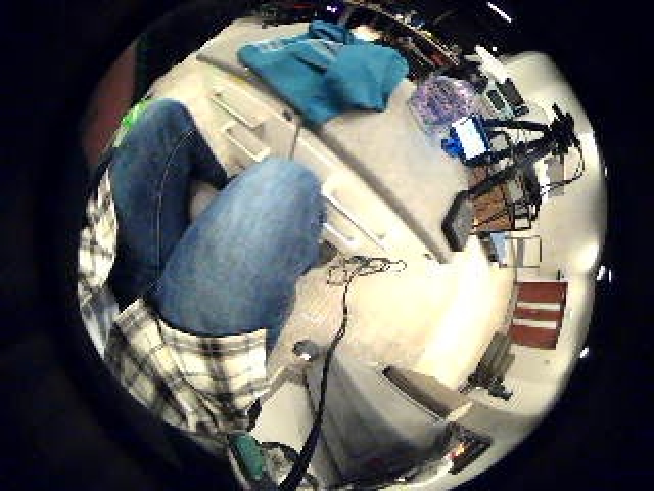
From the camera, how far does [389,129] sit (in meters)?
0.234

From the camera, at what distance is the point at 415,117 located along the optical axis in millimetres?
268

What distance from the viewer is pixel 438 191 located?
0.867 feet

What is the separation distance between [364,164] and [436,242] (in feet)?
0.609

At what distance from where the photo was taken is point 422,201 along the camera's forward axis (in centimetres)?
24.2

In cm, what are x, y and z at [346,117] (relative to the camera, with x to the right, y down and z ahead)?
(2.3, -18.6, 20.3)

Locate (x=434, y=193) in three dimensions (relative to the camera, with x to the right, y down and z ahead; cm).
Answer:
(19.8, -8.4, 25.9)

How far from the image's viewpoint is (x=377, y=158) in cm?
21.5

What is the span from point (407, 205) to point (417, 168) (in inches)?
3.47

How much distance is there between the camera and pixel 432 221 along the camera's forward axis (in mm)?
246

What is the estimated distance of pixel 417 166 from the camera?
0.250 m

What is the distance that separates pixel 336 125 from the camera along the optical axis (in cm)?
19.5

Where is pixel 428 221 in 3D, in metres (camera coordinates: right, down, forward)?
(0.168, -0.025, 0.242)

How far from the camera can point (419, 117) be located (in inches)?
10.26
